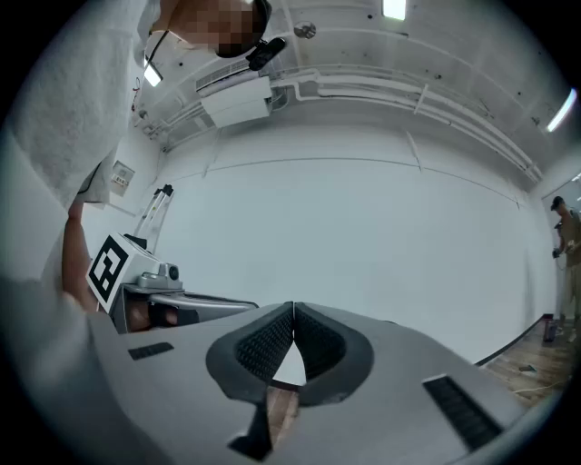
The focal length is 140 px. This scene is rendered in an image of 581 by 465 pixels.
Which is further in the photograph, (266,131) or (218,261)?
(266,131)

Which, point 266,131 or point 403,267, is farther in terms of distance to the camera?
point 266,131

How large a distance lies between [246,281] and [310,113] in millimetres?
2189

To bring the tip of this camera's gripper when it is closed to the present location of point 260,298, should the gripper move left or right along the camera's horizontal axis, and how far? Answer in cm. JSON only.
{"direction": "left", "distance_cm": 23.7}

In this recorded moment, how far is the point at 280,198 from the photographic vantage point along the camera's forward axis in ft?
3.928

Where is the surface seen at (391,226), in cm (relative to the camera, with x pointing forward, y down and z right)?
(92.7, -4.4, 76.4)

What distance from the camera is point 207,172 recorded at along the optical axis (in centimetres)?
156.3

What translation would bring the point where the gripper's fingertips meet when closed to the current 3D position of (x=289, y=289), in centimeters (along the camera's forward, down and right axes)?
(84.4, 36.1, -2.1)

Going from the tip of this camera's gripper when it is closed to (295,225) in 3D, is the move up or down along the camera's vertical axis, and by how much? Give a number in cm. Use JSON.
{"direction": "up", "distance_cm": 10.6}

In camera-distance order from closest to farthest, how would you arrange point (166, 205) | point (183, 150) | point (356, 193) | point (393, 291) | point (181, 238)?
point (393, 291) → point (356, 193) → point (181, 238) → point (166, 205) → point (183, 150)

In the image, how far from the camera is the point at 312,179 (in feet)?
3.903

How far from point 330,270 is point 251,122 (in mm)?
2297

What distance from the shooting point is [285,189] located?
121.5cm

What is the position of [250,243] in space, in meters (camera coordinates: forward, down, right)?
(1.123, 0.098, -0.362)

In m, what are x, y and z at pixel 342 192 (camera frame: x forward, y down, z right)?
(1.093, -0.331, 0.419)

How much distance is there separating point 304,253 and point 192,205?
1454 millimetres

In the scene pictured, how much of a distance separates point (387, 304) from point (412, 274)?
0.960ft

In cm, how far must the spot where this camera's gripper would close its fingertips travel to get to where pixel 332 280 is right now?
89.5

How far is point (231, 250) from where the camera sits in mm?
1142

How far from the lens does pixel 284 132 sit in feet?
4.869

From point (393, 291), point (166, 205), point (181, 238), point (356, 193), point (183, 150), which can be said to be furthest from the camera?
point (183, 150)

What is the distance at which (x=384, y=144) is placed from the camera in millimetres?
1156

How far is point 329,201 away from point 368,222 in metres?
0.356

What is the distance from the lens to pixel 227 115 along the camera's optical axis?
1.410 meters

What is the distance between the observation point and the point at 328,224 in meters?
1.037

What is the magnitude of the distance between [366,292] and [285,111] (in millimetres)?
2439
